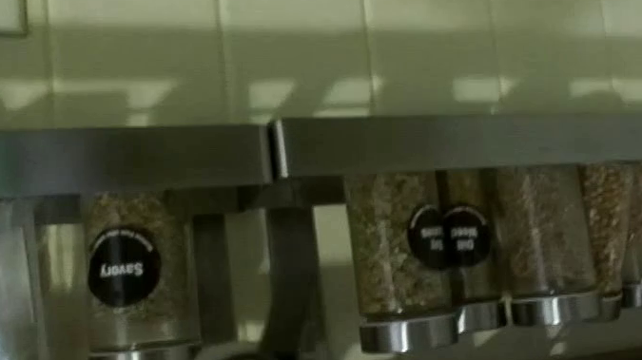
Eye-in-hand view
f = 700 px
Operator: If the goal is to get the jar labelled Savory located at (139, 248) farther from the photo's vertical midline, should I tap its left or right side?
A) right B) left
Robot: A)
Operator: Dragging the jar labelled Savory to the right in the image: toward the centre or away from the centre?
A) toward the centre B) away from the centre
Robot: A)
